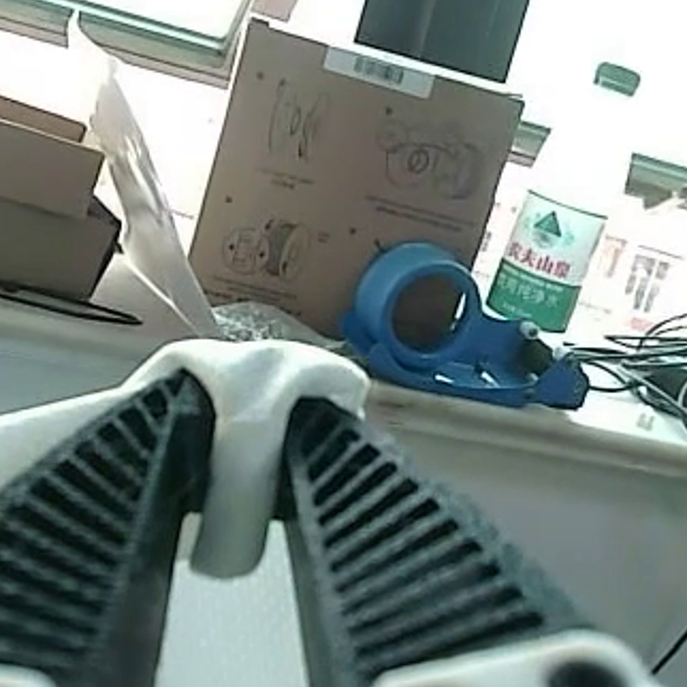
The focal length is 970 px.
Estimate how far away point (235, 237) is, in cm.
62.3
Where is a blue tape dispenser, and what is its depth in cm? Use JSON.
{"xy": [455, 333], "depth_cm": 61.0}
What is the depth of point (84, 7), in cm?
100.9
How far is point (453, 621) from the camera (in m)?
0.085
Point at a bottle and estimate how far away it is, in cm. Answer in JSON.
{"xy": [551, 261], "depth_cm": 64.2}
